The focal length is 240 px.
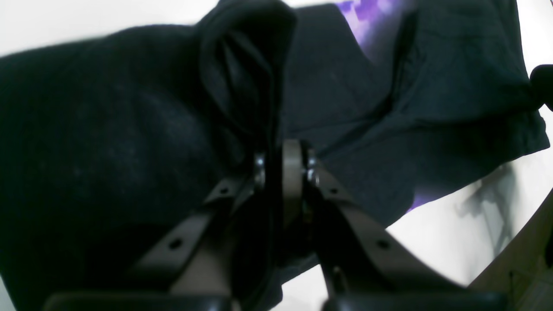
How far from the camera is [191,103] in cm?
12.5

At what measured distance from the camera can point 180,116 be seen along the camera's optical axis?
0.407 feet

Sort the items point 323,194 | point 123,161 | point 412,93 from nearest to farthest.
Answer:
1. point 323,194
2. point 123,161
3. point 412,93

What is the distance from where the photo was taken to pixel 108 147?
115mm

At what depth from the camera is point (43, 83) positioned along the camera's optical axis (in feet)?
0.371

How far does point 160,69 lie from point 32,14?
0.078 m

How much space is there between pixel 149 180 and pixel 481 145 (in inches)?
11.27

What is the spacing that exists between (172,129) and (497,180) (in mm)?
320

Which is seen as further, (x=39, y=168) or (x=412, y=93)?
(x=412, y=93)

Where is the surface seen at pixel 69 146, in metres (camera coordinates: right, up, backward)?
(-0.101, 0.006, -0.110)

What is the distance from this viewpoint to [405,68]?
19.9 cm

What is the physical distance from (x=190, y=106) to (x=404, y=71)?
17.5 cm

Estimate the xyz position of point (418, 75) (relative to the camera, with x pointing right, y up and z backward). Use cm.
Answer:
(11.6, 7.0, -19.8)

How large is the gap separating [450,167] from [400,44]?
12.0 cm

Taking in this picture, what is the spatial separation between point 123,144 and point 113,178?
18 mm

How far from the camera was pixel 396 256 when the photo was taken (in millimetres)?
58

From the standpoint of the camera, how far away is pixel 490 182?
24.6 centimetres

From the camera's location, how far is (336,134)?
0.525 feet

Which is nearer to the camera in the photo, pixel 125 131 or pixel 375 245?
pixel 375 245

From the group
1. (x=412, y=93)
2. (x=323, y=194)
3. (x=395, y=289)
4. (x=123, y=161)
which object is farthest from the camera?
(x=412, y=93)

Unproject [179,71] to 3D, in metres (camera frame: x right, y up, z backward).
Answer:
(-0.054, 0.045, -0.124)

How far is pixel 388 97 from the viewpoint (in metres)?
0.192

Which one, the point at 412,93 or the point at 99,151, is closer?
the point at 99,151
